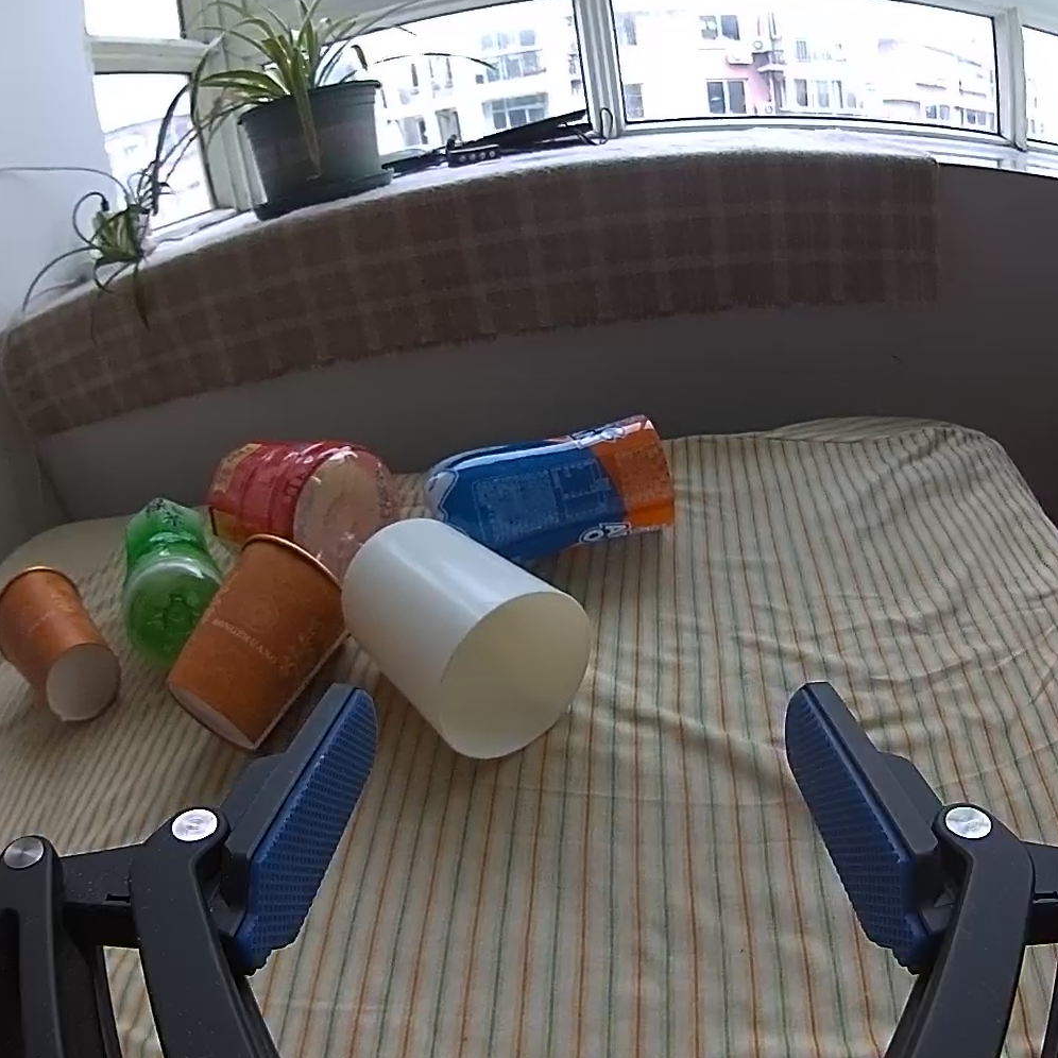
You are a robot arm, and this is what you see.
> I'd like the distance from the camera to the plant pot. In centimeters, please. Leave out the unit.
48.9
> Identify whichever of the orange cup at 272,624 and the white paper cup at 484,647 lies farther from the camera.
orange cup
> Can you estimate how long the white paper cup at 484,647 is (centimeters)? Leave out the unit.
10.6
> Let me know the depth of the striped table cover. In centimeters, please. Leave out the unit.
17.6
